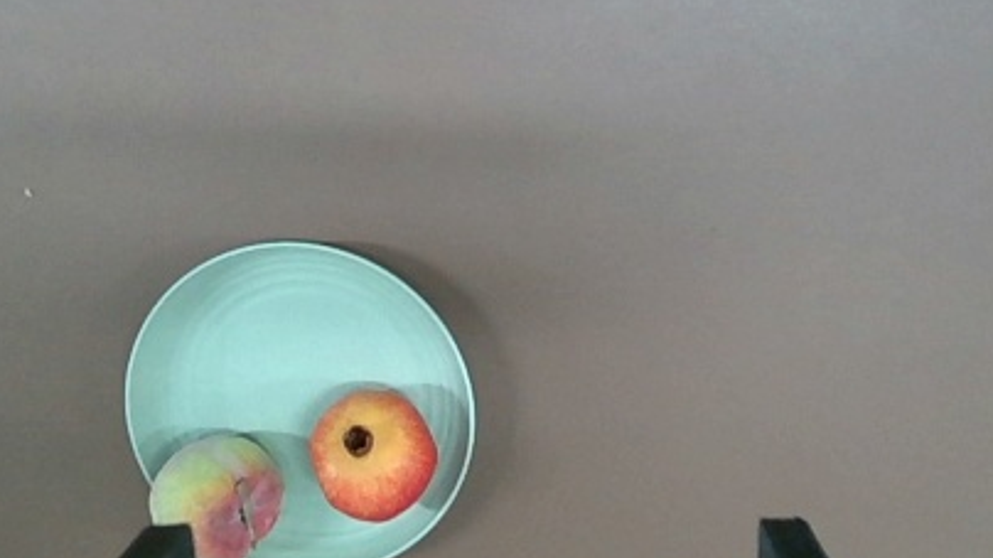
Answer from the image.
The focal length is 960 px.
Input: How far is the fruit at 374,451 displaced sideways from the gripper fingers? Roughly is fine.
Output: 8 cm left
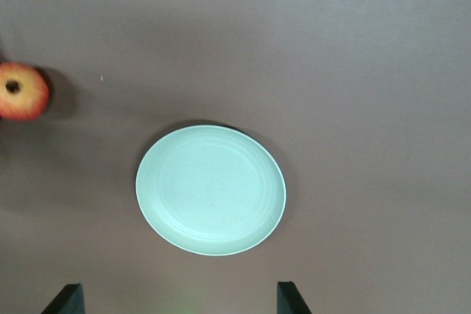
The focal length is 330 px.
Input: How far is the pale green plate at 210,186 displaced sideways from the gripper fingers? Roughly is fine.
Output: 3 cm right
